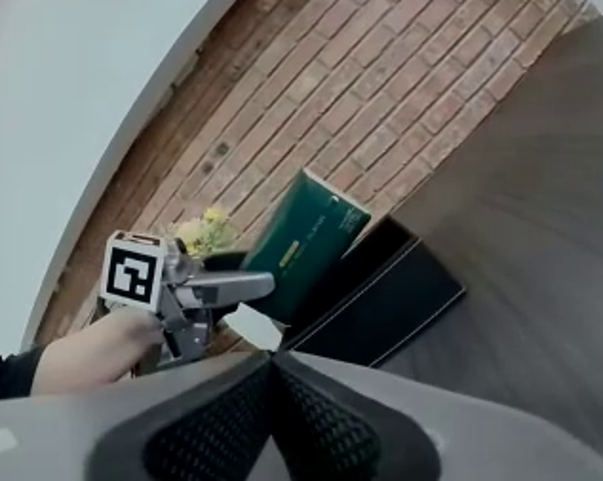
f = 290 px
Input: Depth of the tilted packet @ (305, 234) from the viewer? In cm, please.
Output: 28.5 cm
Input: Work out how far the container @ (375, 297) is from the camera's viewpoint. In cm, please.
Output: 29.1 cm
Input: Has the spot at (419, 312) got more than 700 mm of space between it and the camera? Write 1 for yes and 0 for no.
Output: 0
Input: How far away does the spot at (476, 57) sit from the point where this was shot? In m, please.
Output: 0.559 m
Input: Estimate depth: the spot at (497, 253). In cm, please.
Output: 28.9 cm
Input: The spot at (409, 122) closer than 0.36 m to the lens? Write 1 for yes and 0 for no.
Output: 0
